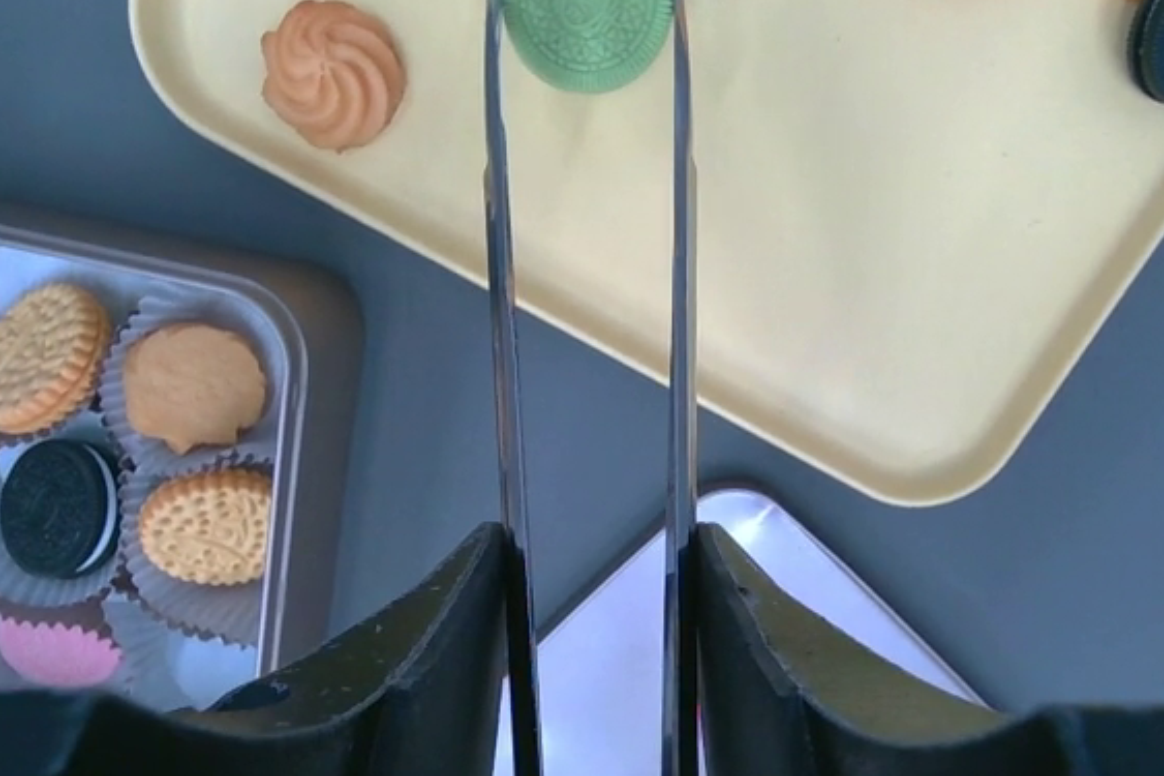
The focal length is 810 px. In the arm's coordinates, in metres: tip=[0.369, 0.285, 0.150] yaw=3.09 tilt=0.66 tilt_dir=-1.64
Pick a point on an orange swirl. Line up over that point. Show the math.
Orange swirl: at (335, 81)
Going straight down, the gripper lands at: (602, 407)
Offset right in the picture: about -0.078 m
Offset up in the picture: about 0.100 m
Picture right, in the arm's axes = (cos(yaw), sin(yaw)) = (cos(3.09), sin(3.09)) = (-0.999, 0.052)
Picture up, in the arm's axes = (-sin(yaw), cos(yaw)) = (-0.052, -0.999)
Move = offset right * picture right + offset up * picture up = -0.078 * (-0.999, 0.052) + 0.100 * (-0.052, -0.999) = (0.073, -0.104) m
Target = tip + move = (0.369, 0.285) + (0.073, -0.104) = (0.442, 0.181) m
Distance to move = sqrt(0.073^2 + (-0.104)^2) = 0.127 m
Lined up before moving (within 0.02 m)? 0.127 >= 0.02, so no
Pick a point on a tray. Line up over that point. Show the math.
Tray: at (941, 174)
Going straight down, the gripper lands at: (602, 407)
Offset right in the picture: about 0.108 m
Offset up in the picture: about 0.077 m
Picture right, in the arm's axes = (cos(yaw), sin(yaw)) = (cos(3.09), sin(3.09)) = (-0.999, 0.052)
Picture up, in the arm's axes = (-sin(yaw), cos(yaw)) = (-0.052, -0.999)
Move = offset right * picture right + offset up * picture up = 0.108 * (-0.999, 0.052) + 0.077 * (-0.052, -0.999) = (-0.112, -0.071) m
Target = tip + move = (0.369, 0.285) + (-0.112, -0.071) = (0.257, 0.214) m
Distance to move = sqrt((-0.112)^2 + (-0.071)^2) = 0.133 m
Lined up before moving (within 0.02 m)? 0.133 >= 0.02, so no
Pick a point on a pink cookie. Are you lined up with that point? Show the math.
Pink cookie: at (54, 654)
Going straight down, the gripper lands at: (602, 407)
Offset right in the picture: about -0.187 m
Offset up in the picture: about -0.083 m
Picture right, in the arm's axes = (cos(yaw), sin(yaw)) = (cos(3.09), sin(3.09)) = (-0.999, 0.052)
Picture up, in the arm's axes = (-sin(yaw), cos(yaw)) = (-0.052, -0.999)
Move = offset right * picture right + offset up * picture up = -0.187 * (-0.999, 0.052) + (-0.083) * (-0.052, -0.999) = (0.191, 0.073) m
Target = tip + move = (0.369, 0.285) + (0.191, 0.073) = (0.560, 0.358) m
Distance to move = sqrt(0.191^2 + 0.073^2) = 0.204 m
Lined up (within 0.02 m)? 0.204 >= 0.02, so no
